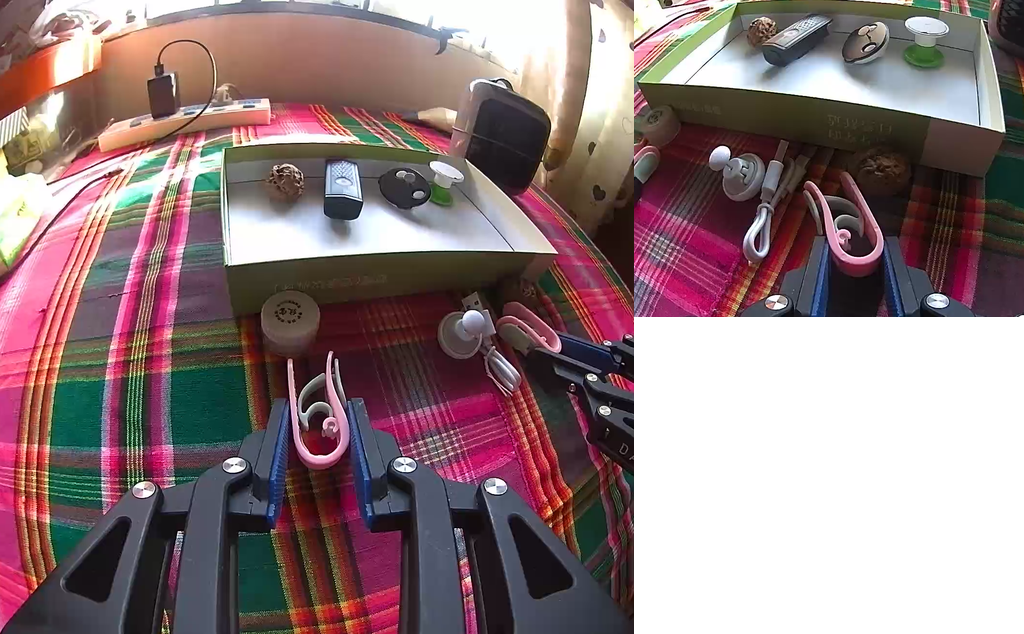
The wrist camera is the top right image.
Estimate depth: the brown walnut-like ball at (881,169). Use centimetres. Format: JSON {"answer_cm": 12.9}
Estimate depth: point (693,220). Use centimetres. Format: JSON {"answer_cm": 14.6}
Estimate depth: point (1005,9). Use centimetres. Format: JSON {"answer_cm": 20.3}
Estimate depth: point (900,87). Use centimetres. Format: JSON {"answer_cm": 20.0}
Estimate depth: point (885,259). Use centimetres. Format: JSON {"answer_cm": 10.1}
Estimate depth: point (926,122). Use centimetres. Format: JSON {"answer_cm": 13.0}
